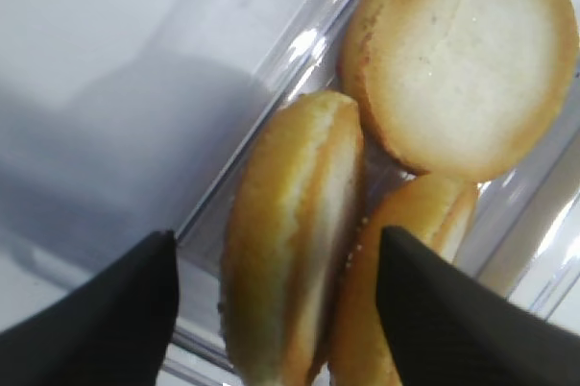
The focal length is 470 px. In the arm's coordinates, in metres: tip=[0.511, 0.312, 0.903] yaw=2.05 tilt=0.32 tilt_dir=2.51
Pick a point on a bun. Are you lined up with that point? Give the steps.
Bun: pixel (459, 52)
Where the gripper would land: (277, 280)
Gap right in the image ~ 0.085 m
Gap up in the image ~ 0.057 m
Image right, in the arm's axes = (cos(yaw), sin(yaw)) = (cos(2.05), sin(2.05)) = (-0.461, 0.887)
Image up, in the arm's axes = (-sin(yaw), cos(yaw)) = (-0.887, -0.461)
Move = gap right * image right + gap up * image up = 0.085 * (-0.461, 0.887) + 0.057 * (-0.887, -0.461) = (-0.090, 0.049) m
New position = tip + move = (0.511, 0.312) + (-0.090, 0.049) = (0.421, 0.361) m
Distance to move = sqrt((-0.090)**2 + 0.049**2) = 0.102 m
Lined up (within 0.02 m)? 0.102 >= 0.02, so no
